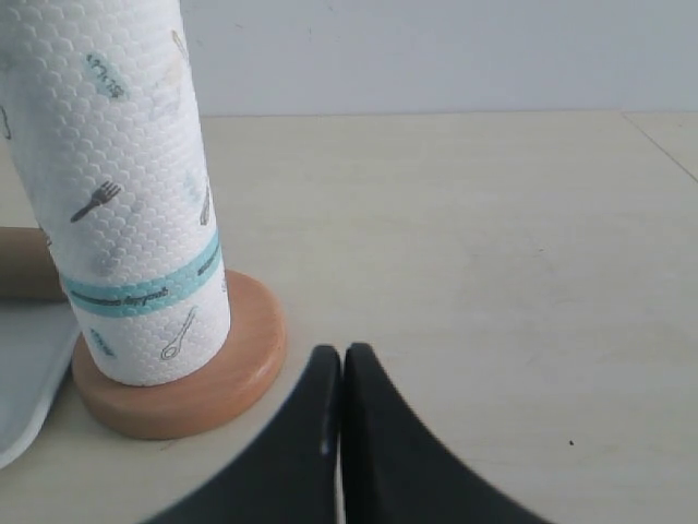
**Question:** I need to know which of pixel 136,399 and pixel 265,112 is farther from the camera. Reply in plain English.
**Answer:** In terms of distance to the camera, between pixel 136,399 and pixel 265,112 the larger belongs to pixel 265,112.

**Question:** What's the z-distance of pixel 664,47 from the camera? A rough figure will do. Reply in plain English.
**Answer:** The depth at pixel 664,47 is 0.62 m.

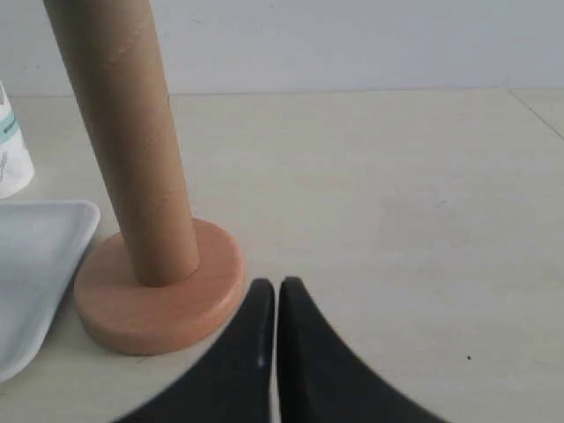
**Question:** I need to know which of pixel 101,101 and pixel 479,256 is farther from the camera. Reply in plain English.
**Answer:** In terms of distance to the camera, between pixel 101,101 and pixel 479,256 the larger belongs to pixel 479,256.

**Question:** What's the z-distance of pixel 315,82 from the camera? A rough figure will do. Reply in plain English.
**Answer:** The depth at pixel 315,82 is 0.66 m.

